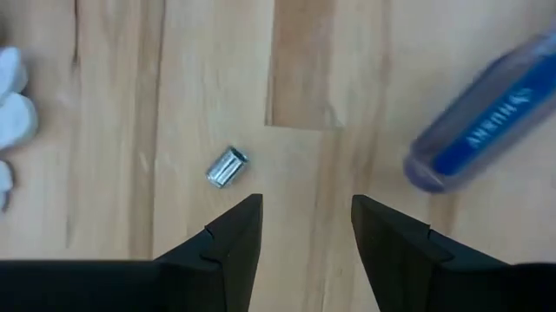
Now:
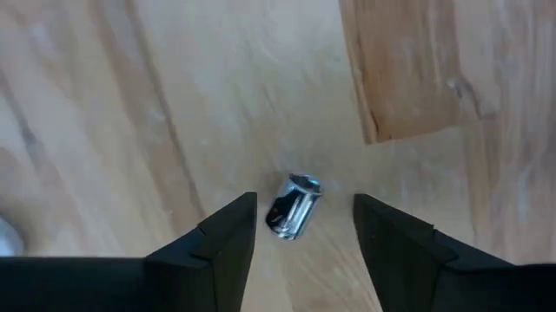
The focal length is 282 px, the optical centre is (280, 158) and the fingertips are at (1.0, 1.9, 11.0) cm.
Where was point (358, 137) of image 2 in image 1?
[261, 118]
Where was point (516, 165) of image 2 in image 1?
[348, 167]
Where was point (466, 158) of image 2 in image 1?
[320, 152]
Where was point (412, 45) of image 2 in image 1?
[304, 73]
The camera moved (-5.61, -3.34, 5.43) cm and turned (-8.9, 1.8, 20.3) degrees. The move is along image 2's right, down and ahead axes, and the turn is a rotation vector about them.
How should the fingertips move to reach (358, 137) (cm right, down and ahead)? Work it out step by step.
Match in image 1: (261, 118)
Lens distortion: small
With the camera's turn undone = (261, 118) rotated by (8.9, -1.8, -20.3) degrees = (230, 84)
Parallax in x = 230 - 358 = -128 px
Pixels from centre = 230 - 280 = -50 px
Depth = (focal length * move right - pixels from centre * move ahead) / parallax = (282 * (-5.61) - (-50) * 5.43) / (-128) = (-1582.02 - (-271.5)) / (-128) = -1310.52 / (-128) = 10.2 cm
Right of the camera = (x - centre x) * depth / focal length = (358 - 280) * 10.2 / 282 = 2.8 cm
Down from the camera = (y - centre y) * depth / focal length = (137 - 158) * 10.2 / 282 = -0.8 cm
From the fingertips = (right, down, depth) - fingertips = (2.8, -0.8, 10.2) - (1.0, 1.9, 11.0) = (1.8, -2.7, -0.8) cm
Is that point where the fingertips would close? no
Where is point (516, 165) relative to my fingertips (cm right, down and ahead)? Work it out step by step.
Match in image 1: (348, 167)
Lens distortion: small
With the camera's turn undone = (348, 167) rotated by (8.9, -1.8, -20.3) degrees = (331, 101)
Parallax in x = 331 - 516 = -185 px
Pixels from centre = 331 - 280 = 51 px
Depth = (focal length * move right - pixels from centre * move ahead) / parallax = (282 * (-5.61) - 51 * 5.43) / (-185) = (-1582.02 - 276.93) / (-185) = -1858.95 / (-185) = 10.0 cm
Right of the camera ~ 8.5 cm
Down from the camera ~ 0.3 cm
From the fingertips = (right, down, depth) - fingertips = (8.5, 0.3, 10.0) - (1.0, 1.9, 11.0) = (7.5, -1.6, -1.0) cm
Is that point where the fingertips would close? no
